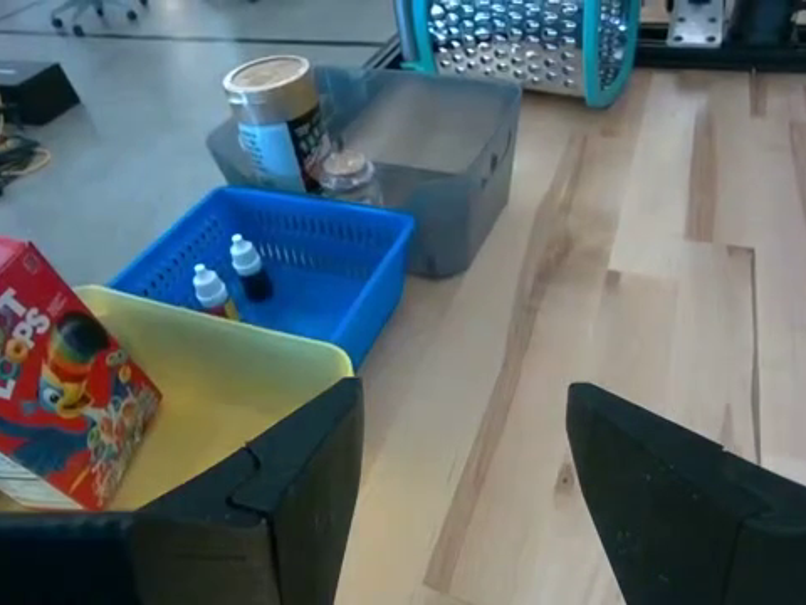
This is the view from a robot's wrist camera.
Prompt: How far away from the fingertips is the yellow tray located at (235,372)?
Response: My estimate: 21.5 centimetres.

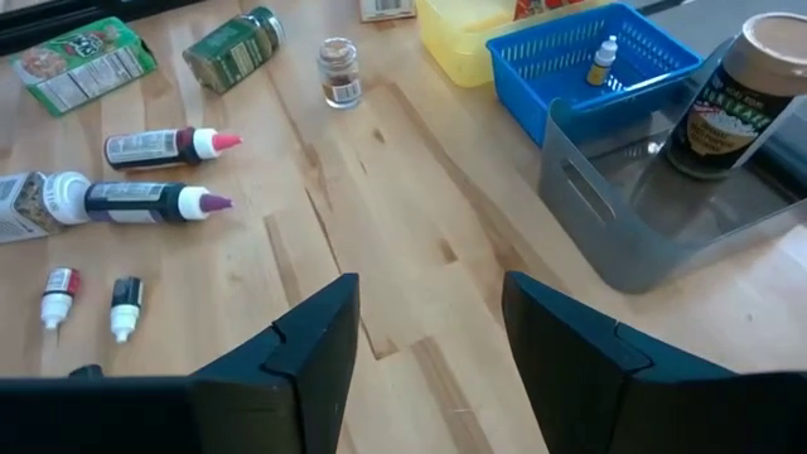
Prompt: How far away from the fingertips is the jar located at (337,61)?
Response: My estimate: 33.3 centimetres.

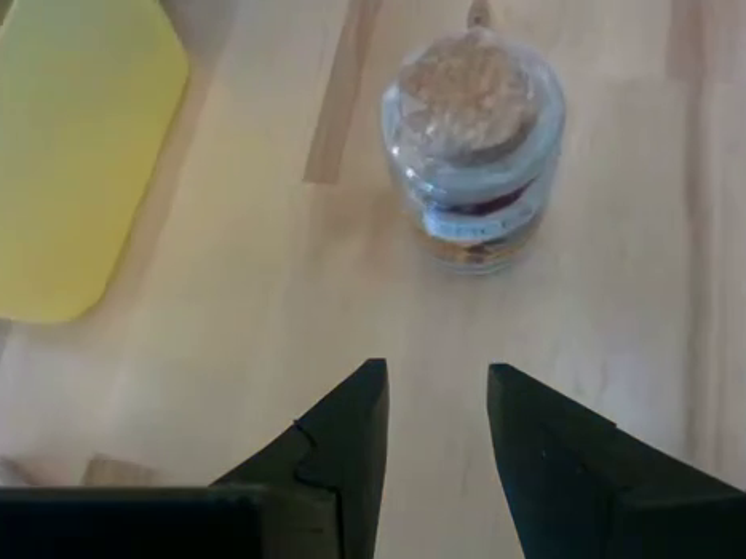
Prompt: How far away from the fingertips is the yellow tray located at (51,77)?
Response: My estimate: 12.2 centimetres.

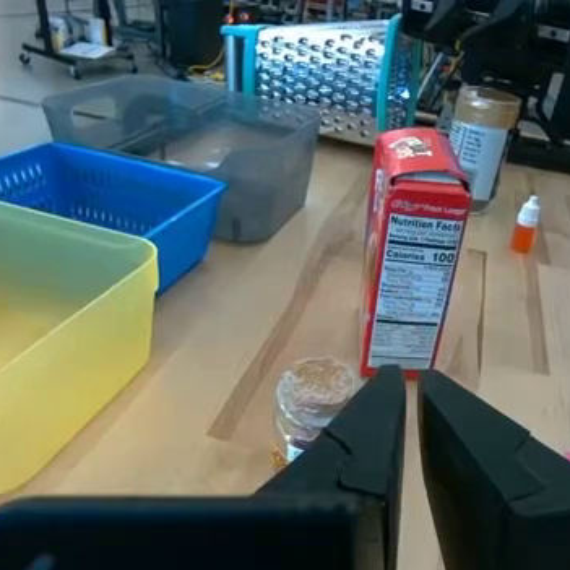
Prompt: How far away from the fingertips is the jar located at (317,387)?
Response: My estimate: 13.6 centimetres.

